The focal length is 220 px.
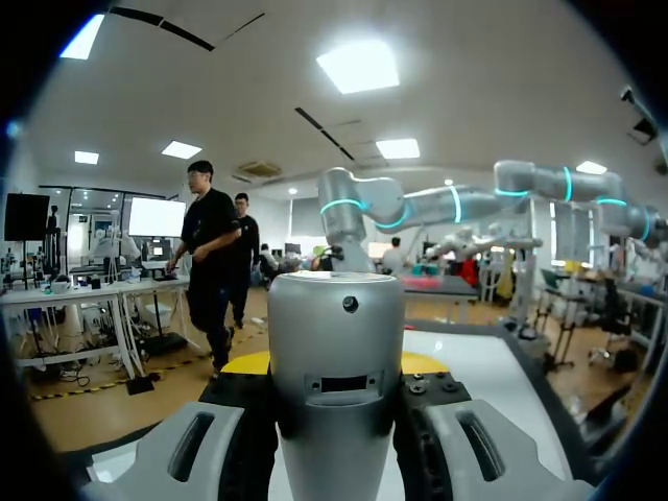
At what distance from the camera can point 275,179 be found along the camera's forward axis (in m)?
4.698

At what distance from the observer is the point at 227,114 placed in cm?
198.9

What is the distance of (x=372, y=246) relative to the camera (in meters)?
5.154

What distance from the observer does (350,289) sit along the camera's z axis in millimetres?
69

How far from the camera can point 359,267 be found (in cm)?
44.3

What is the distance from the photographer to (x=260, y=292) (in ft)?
15.335

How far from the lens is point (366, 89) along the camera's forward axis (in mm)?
1654

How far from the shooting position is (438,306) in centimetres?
345.2

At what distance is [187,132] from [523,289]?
4554 mm

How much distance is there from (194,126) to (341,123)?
199.4cm

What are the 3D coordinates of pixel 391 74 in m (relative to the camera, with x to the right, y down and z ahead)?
(0.462, -1.609, 1.400)

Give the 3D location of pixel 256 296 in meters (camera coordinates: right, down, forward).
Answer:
(-1.693, 0.794, 4.255)

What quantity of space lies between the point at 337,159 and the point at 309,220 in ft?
7.054

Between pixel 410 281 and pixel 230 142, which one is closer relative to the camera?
pixel 410 281

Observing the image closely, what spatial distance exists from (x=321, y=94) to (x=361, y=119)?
669mm

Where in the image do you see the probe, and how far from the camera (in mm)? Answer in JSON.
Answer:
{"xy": [337, 355], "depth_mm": 67}

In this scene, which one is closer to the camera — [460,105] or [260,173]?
[460,105]

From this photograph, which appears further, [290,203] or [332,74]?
[290,203]
